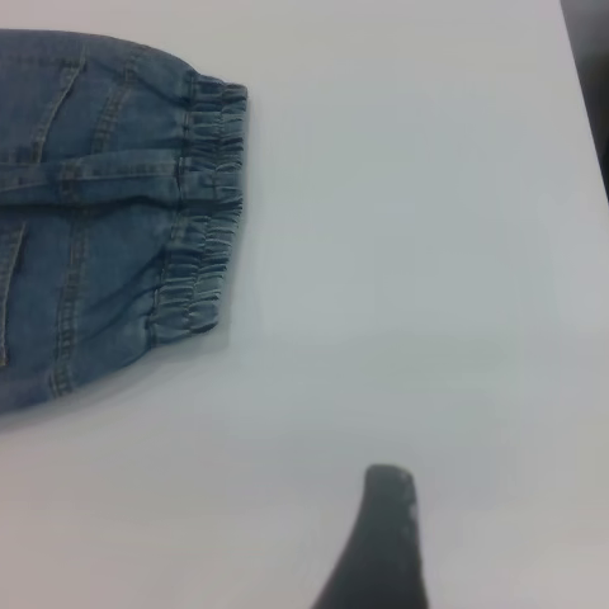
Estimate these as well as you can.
The waistband: how wide?
3.9 centimeters

